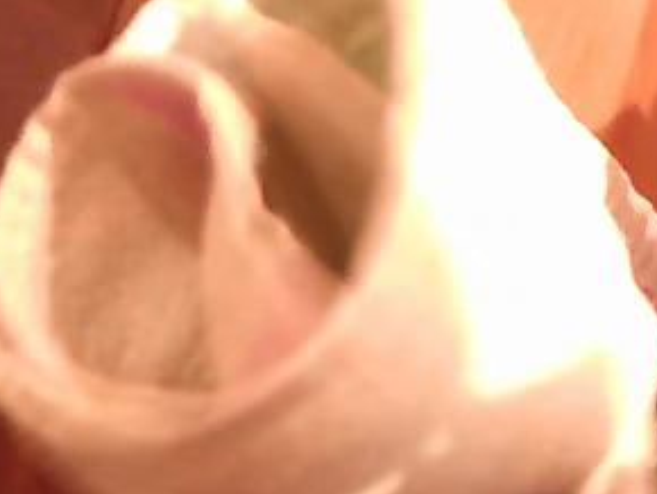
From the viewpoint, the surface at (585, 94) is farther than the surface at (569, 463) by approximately 5.2 cm.
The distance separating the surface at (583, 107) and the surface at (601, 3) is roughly 1.9 cm.
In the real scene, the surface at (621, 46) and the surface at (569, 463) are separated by 9.0 cm, point to point.
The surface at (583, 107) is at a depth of 19.5 cm.
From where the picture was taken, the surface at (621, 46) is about 19.9 cm away.
